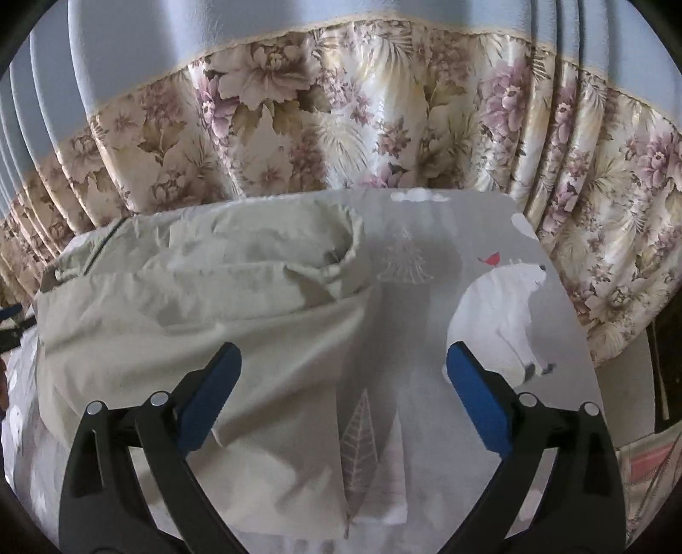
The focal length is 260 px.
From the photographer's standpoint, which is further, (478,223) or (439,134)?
(439,134)

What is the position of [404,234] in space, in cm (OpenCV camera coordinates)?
(6.9, -4.1, 27.7)

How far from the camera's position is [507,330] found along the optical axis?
0.19 meters

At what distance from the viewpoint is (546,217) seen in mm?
393

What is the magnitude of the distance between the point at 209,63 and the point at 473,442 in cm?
51.4

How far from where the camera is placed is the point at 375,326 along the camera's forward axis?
0.21 m

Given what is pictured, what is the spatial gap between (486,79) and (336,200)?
0.949ft

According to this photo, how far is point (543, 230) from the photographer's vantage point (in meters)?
0.41

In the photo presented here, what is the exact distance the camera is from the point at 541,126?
0.848 feet

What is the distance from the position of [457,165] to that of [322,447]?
495 millimetres

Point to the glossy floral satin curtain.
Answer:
(384,128)

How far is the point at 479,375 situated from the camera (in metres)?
0.08

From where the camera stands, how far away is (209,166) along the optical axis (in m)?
0.47

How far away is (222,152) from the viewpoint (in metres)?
0.37

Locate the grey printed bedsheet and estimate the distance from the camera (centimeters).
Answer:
[426,256], 25.2 centimeters

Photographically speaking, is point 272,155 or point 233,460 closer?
point 233,460

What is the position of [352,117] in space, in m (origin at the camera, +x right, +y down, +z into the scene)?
(0.017, -0.233, 0.348)

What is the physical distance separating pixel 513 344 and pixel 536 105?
330 millimetres

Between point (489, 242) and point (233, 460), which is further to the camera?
point (489, 242)
